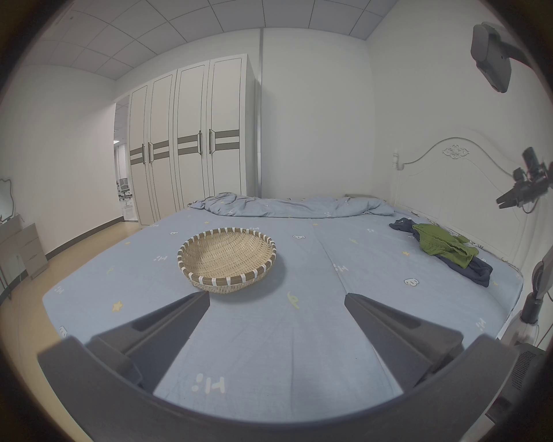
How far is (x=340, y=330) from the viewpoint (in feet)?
0.77

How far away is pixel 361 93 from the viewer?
1432 mm

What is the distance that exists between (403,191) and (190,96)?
7.567 feet

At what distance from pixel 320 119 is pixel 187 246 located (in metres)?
1.99

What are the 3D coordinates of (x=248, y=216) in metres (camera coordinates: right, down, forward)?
(-0.180, -0.024, 0.915)

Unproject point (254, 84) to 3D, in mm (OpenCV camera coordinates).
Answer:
(-279, -1660, 1415)

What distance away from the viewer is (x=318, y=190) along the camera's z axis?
1.91m

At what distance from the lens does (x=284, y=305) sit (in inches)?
12.07

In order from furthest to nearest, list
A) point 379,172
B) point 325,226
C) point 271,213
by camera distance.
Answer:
point 379,172 → point 271,213 → point 325,226

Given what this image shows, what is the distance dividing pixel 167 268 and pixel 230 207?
2.053 ft

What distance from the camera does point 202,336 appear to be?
218 mm

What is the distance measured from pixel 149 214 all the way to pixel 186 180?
76.1 centimetres

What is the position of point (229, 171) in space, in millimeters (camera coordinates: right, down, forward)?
(-461, -471, 1364)

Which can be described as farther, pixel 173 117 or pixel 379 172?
pixel 379 172

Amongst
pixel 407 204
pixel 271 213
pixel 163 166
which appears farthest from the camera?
pixel 163 166

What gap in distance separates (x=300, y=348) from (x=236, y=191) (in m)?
1.40

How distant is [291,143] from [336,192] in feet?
2.86

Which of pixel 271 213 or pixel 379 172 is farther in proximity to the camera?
pixel 379 172

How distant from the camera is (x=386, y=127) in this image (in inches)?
51.65

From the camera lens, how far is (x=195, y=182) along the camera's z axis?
1400 millimetres

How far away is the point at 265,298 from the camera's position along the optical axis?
0.32 meters

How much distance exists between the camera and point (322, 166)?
1.82 metres

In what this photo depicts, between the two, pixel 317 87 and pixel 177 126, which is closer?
pixel 177 126
